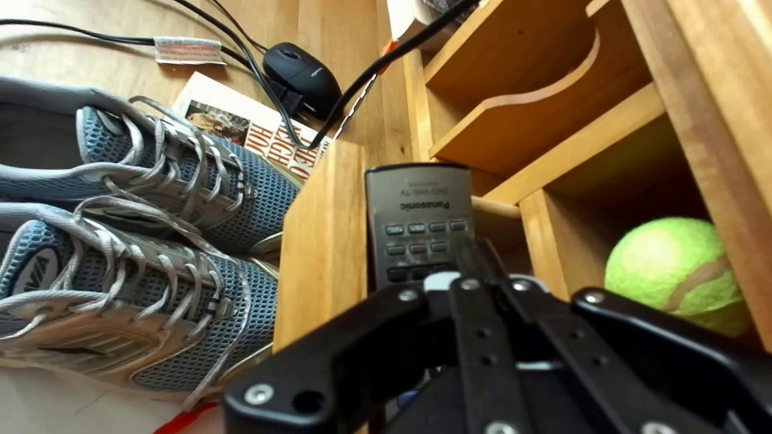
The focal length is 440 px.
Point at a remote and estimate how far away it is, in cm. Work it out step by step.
Location: (420, 208)
Edges: (367, 228), (474, 222)
Size in pixels = sqrt((474 - 367)^2 + (228 - 222)^2) = 107 px
Real size: about 4.1 cm
Distance from the camera = focal length * real size / size in pixels = 440 * 4.1 / 107 = 16.9 cm
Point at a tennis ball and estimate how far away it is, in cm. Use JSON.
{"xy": [666, 267], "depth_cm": 18.9}
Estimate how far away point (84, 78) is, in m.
0.391
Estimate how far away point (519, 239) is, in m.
0.275
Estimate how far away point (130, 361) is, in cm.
26.6
